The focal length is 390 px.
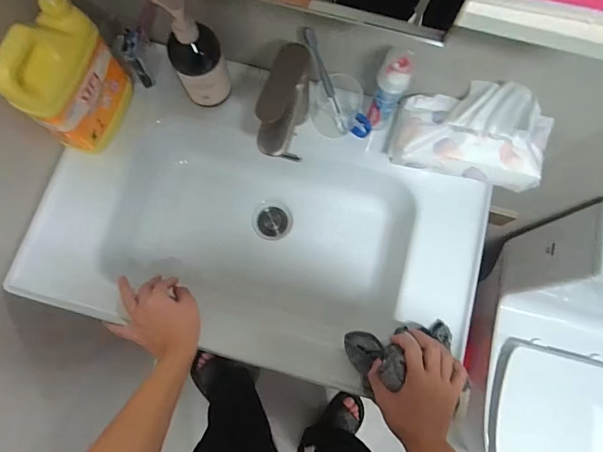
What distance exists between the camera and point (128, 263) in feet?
2.23

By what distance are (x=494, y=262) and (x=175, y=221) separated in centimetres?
93.8

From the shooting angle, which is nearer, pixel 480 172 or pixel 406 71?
pixel 406 71

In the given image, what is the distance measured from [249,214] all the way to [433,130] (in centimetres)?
36.9

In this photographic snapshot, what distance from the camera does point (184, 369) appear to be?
0.50 m

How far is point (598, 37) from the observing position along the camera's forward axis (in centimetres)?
30.5

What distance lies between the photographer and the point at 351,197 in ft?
2.47

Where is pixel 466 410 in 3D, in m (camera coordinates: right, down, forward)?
(0.531, 0.595, 1.265)

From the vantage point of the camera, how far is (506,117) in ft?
1.74

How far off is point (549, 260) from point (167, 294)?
82.4 centimetres

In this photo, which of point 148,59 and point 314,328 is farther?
point 314,328

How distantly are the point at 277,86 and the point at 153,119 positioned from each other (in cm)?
28.2

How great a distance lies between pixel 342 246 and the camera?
29.67 inches

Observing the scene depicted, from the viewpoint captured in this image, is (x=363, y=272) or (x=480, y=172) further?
(x=363, y=272)

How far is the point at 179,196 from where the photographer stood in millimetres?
727

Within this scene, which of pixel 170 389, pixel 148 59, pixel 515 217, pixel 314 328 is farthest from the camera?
pixel 515 217

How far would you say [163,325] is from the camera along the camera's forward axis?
54.6cm

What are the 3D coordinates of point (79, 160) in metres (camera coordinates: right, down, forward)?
(-0.361, -0.106, 0.636)

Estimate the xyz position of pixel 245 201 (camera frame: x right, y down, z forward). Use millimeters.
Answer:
(-110, -48, 764)

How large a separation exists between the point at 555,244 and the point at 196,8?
2.818ft

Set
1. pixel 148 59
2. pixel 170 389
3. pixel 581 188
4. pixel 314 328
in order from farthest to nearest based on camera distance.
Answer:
pixel 581 188, pixel 314 328, pixel 148 59, pixel 170 389

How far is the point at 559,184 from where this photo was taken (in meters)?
0.93

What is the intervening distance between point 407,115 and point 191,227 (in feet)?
1.41
